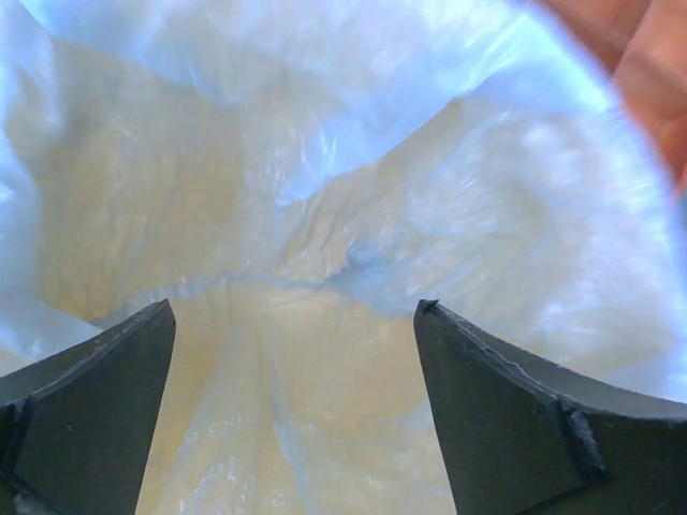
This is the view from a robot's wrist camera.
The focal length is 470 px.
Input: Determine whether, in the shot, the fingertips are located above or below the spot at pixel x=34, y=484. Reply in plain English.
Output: The fingertips appear above the spot at pixel x=34, y=484 in the shot.
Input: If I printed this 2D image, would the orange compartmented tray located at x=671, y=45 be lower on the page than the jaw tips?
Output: No.
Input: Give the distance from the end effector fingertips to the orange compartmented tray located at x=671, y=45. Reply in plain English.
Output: Right now, the orange compartmented tray is 448 millimetres from the gripper tips.
